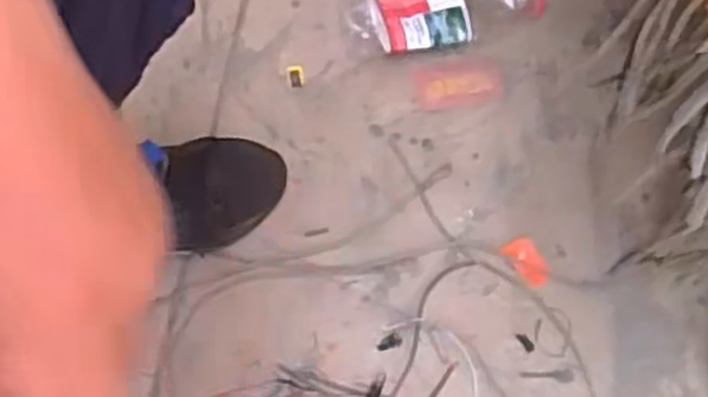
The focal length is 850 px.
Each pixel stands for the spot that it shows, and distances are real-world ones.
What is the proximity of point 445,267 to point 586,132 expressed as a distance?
8.51 inches

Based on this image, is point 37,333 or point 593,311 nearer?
point 37,333

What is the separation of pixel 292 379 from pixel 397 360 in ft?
0.334

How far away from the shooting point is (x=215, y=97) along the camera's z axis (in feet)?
2.842

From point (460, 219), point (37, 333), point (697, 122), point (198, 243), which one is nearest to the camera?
point (37, 333)

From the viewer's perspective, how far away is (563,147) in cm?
90.5

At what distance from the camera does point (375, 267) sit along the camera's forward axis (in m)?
0.831

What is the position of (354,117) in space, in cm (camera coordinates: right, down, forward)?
(-0.1, -8.2, 88.3)

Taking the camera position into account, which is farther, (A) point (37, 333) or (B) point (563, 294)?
(B) point (563, 294)

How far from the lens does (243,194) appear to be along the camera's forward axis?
780 millimetres

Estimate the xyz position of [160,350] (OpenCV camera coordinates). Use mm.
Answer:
(-182, 143, 782)

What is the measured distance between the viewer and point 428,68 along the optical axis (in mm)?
909

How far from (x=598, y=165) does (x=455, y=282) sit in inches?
7.79

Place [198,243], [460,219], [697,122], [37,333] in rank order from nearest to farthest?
1. [37,333]
2. [697,122]
3. [198,243]
4. [460,219]

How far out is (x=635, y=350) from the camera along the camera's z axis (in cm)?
84.7

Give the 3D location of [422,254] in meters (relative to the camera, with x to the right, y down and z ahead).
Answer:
(0.066, 0.055, 0.840)

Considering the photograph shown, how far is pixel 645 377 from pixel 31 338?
2.487ft

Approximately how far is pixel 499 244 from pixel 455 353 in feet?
0.384

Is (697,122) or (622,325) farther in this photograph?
(622,325)

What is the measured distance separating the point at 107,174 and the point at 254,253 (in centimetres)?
62.2

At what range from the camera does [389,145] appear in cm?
87.7

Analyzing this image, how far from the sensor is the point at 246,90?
34.53 inches

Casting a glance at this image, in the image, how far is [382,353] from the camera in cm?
80.6
